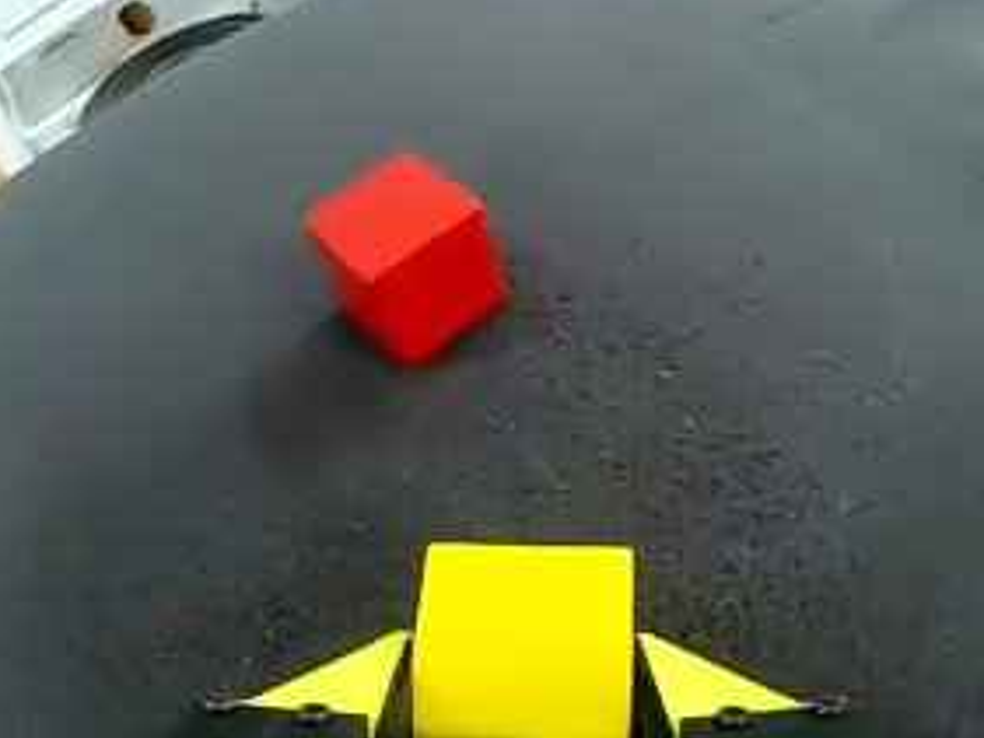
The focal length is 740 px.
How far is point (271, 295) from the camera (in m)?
0.19
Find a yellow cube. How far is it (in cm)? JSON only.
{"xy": [523, 662], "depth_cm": 9.7}
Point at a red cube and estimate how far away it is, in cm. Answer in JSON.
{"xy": [404, 243], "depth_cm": 15.0}
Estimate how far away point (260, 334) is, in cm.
18.2
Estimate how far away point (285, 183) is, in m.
0.22
